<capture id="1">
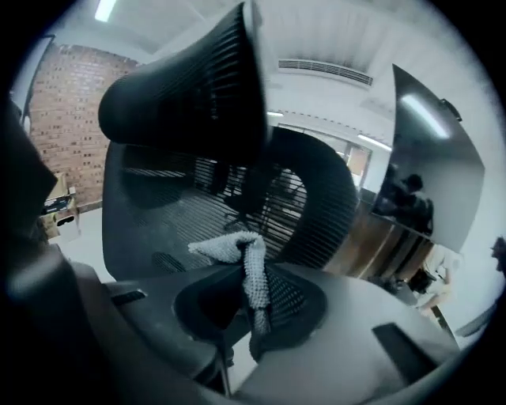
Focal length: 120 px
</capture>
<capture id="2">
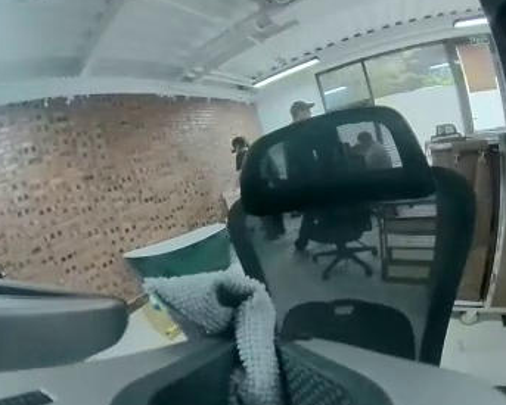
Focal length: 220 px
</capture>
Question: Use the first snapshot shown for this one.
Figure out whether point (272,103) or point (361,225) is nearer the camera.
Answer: point (361,225)

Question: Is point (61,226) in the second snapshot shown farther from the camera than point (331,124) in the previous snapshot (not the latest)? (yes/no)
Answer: no

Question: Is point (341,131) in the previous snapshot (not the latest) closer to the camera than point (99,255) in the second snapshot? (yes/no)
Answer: no

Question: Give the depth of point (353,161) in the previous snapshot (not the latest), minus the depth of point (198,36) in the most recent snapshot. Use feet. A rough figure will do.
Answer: 2 ft

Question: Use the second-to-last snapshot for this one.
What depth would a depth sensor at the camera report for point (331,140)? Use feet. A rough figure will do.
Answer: 10 ft

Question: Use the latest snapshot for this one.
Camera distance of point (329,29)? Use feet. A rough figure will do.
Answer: 9 ft

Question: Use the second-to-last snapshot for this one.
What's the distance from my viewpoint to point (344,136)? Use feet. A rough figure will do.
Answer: 9 ft

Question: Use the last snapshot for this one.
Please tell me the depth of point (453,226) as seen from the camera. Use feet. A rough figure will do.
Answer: 1 ft

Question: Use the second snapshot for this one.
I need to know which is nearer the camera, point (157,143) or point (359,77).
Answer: point (157,143)

